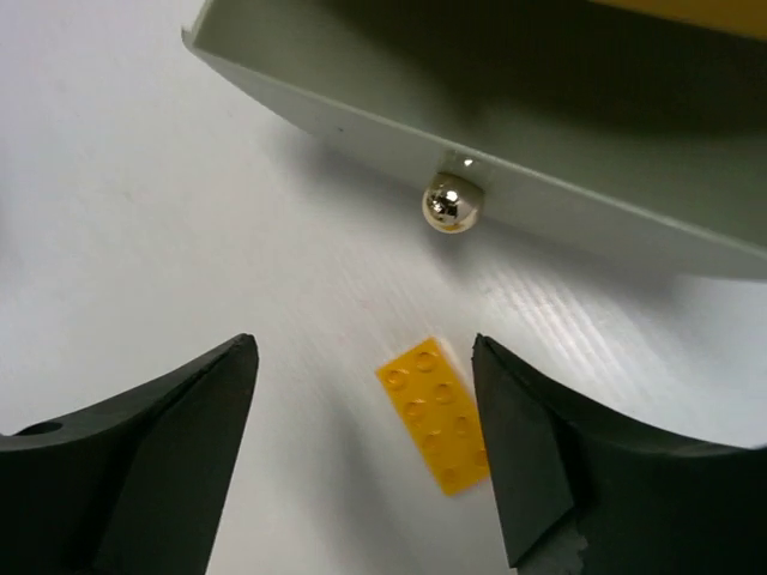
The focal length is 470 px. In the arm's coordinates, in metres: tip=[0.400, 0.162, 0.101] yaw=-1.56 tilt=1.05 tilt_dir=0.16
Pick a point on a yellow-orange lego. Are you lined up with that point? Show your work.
Yellow-orange lego: pixel (433, 401)
Spot straight below the gripper: (405, 351)
Gap right in the picture ≈ 0.013 m
Gap up in the picture ≈ -0.021 m
Picture right, in the arm's axes = (cos(yaw), sin(yaw)) = (cos(-1.56), sin(-1.56)) = (0.011, -1.000)
Picture up, in the arm's axes = (-sin(yaw), cos(yaw)) = (1.000, 0.011)
Move = gap right × picture right + gap up × picture up = 0.013 × (0.011, -1.000) + (-0.021) × (1.000, 0.011) = (-0.021, -0.013) m
Target = tip + move = (0.400, 0.162) + (-0.021, -0.013) = (0.379, 0.149) m
Distance to move = √((-0.021)² + (-0.013)²) = 0.025 m
Lined up (within 0.02 m)? 0.025 ≥ 0.02, so no
